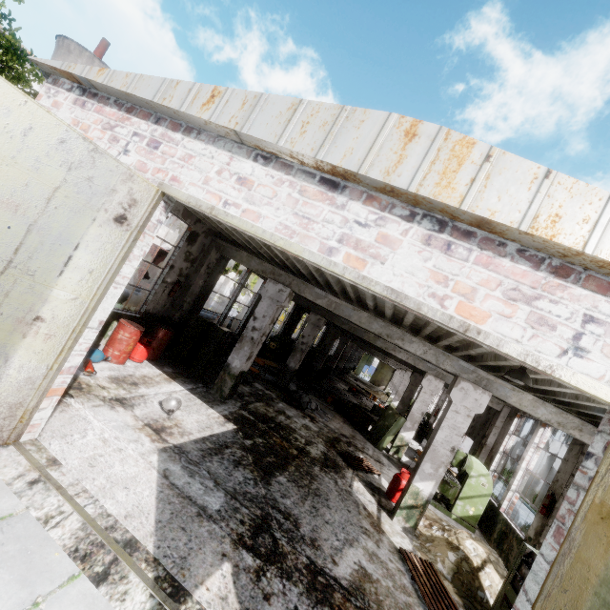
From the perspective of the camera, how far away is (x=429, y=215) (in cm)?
324

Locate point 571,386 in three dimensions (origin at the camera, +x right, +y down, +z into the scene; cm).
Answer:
(247, 76, 283)

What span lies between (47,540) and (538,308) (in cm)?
549

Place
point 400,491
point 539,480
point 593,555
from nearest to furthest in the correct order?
point 593,555 < point 400,491 < point 539,480

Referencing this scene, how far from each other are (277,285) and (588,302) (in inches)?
297

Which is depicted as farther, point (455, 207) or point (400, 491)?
point (400, 491)

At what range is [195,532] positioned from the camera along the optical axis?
4.18 metres

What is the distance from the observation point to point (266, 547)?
4582mm

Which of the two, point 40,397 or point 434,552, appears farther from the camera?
point 434,552

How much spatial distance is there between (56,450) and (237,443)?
3666 millimetres

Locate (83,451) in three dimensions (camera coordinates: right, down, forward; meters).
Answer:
(-3.27, 2.16, 4.50)

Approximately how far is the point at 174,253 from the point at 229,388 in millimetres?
4464

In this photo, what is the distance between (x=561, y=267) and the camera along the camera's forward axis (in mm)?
2846

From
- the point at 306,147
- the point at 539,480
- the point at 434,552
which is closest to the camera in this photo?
the point at 306,147

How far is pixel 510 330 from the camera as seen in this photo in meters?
2.85

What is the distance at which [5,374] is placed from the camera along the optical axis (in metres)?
3.64

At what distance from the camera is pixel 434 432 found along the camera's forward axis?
795 cm

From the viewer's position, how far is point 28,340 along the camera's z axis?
3.69 metres

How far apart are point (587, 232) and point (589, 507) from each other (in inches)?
88.2

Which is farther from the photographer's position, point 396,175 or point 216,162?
point 216,162

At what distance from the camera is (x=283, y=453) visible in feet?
26.1

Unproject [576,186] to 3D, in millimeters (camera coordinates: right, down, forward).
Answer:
(2421, -1059, 2723)

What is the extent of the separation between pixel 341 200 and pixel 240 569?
4860 mm
